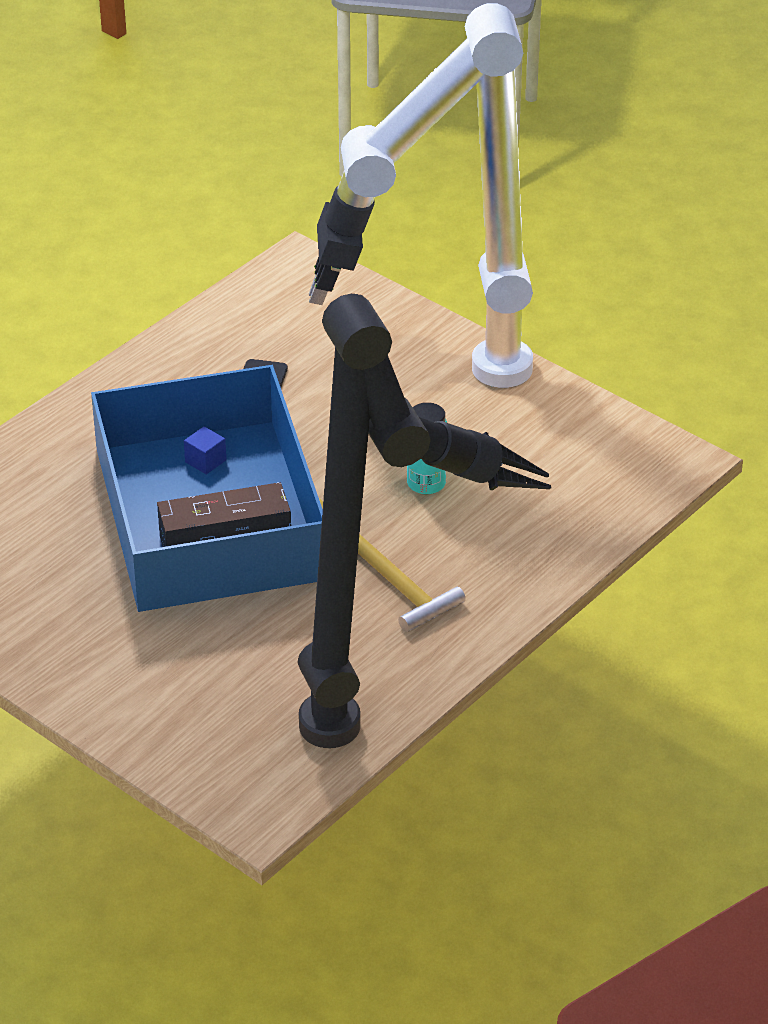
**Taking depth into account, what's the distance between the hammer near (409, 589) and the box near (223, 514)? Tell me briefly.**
Just about 0.32 meters.

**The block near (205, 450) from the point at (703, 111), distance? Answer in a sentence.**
The distance is about 2.35 meters.

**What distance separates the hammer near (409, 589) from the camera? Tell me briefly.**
4.04 meters, roughly.

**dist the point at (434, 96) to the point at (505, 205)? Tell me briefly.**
Close to 0.25 meters.

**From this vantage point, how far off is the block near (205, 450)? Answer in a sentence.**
The depth is 4.24 meters.

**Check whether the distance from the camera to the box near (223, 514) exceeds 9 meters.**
No.

